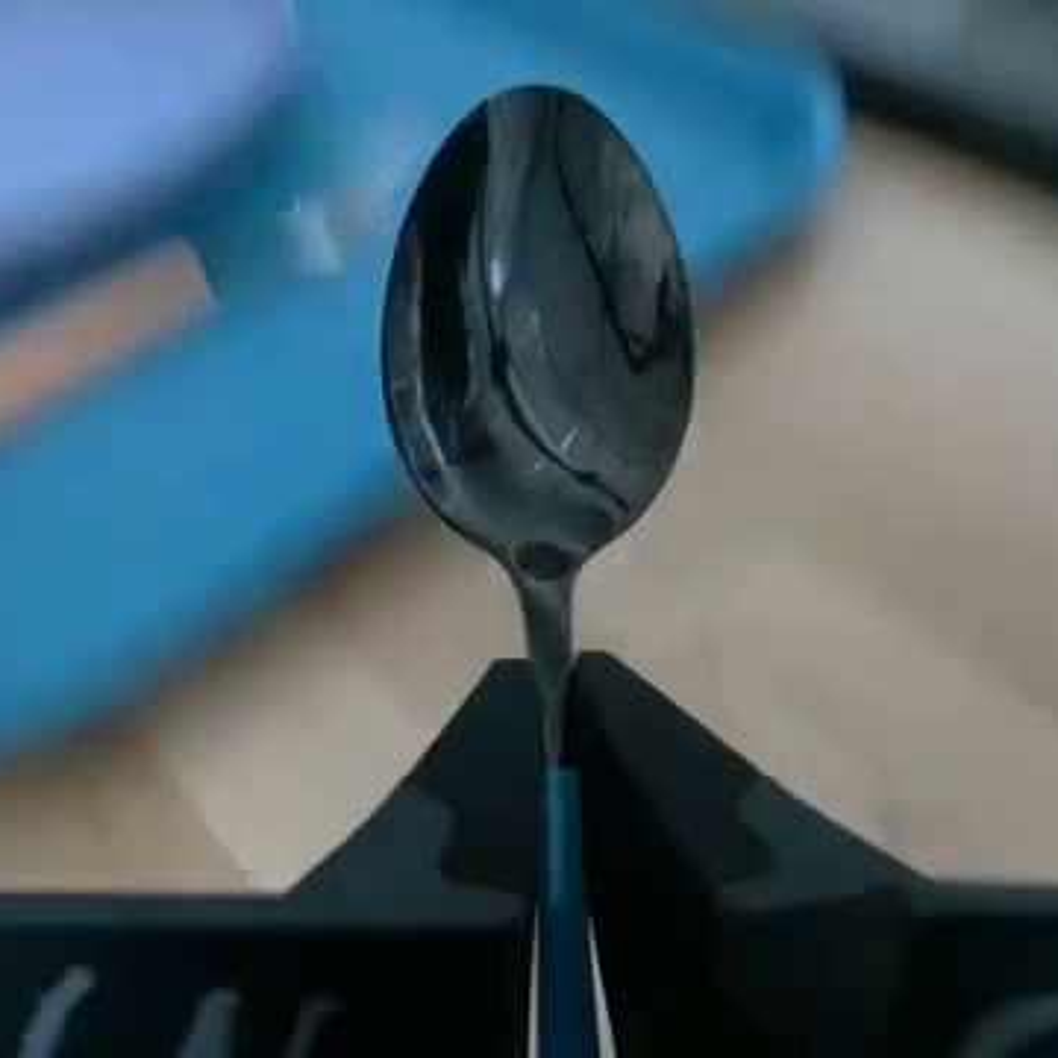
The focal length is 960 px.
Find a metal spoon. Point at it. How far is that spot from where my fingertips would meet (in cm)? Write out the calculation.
Where the fingertips would meet: pixel (535, 699), depth ≈ 10.9 cm
Metal spoon: pixel (536, 336), depth ≈ 10.7 cm
Forward = object depth - fingertip depth = 10.7 - 10.9 = -0.2 cm
Right of the fingertips ≈ 0.0 cm
Down from the fingertips ≈ -4.1 cm
Total distance = √(forward² + right² + down²) = √((-0.2)² + 0.0² + (-4.1)²) = 4.1 cm
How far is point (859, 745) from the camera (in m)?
0.18
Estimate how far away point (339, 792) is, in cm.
18.7
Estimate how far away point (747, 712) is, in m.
0.19
